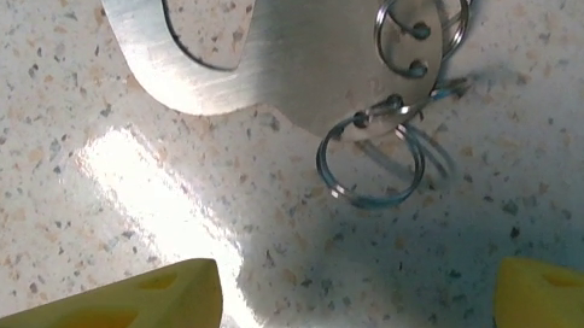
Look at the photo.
Prompt: Left or right of the claw is the metal plate seen at (x=311, y=64)?
Response: Left.

Prompt: Distance from the jaw tips to the metal plate seen at (x=311, y=64) along the approach axis in mm? Roughly is fine. Spell it out.
Response: Thirty-eight millimetres.

Prompt: Give the up/down error between the gripper's forward axis and the metal plate seen at (x=311, y=64), measured in the wrist camera view. In mm, please. Roughly is fine. Spell it out.
Response: Up thirty-one millimetres.

